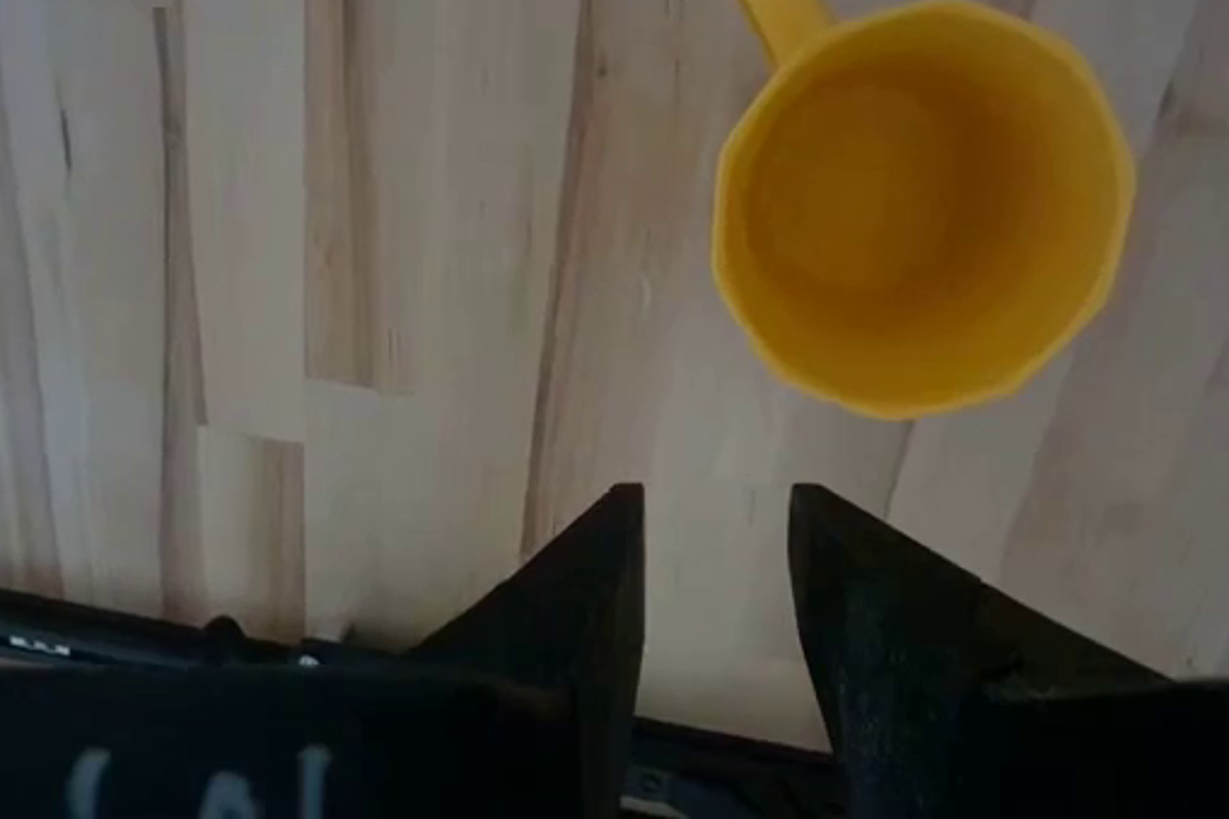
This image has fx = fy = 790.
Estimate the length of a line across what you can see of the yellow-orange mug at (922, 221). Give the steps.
Real size ≈ 8.7 cm
Opposite edges: (918, 415), (928, 2)
Size in the image = √((928 − 918)² + (415 − 2)²) = 413 px
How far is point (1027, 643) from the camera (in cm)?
6.3
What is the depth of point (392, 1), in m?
0.255
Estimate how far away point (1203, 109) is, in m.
0.241
